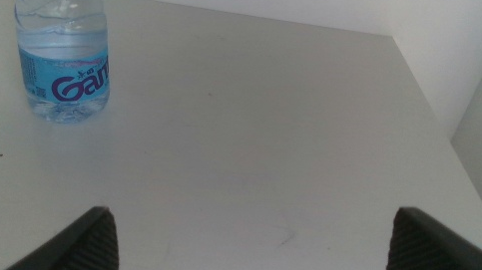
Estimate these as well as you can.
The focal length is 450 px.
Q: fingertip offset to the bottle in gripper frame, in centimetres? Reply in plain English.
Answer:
12.7 centimetres to the left, 2.9 centimetres up and 22.0 centimetres forward from the fingertips.
